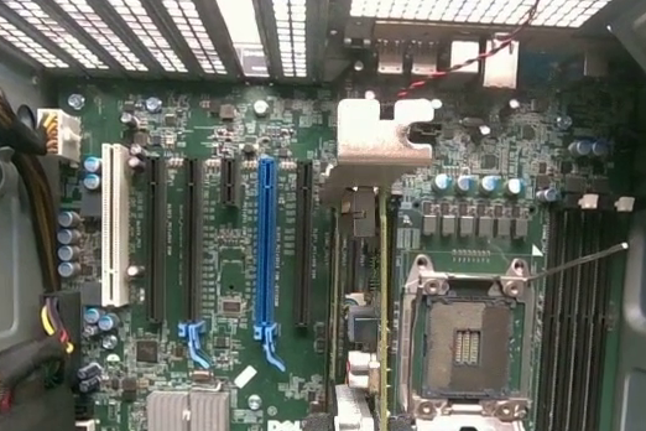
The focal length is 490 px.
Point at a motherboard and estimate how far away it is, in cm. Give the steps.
Pixel: (229, 286)
Opposite edges: (82, 295), (619, 283)
Apparent size = sqrt((619 - 82)^2 + (295 - 283)^2) = 537 px
True size ≈ 30.5 cm
Depth = focal length * true size / apparent size = 490 * 30.5 / 537 = 27.8 cm
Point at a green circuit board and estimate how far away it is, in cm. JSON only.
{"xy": [191, 128], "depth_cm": 26.6}
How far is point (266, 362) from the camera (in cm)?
27.6
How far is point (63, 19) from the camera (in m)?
0.19
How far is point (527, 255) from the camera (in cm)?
27.8
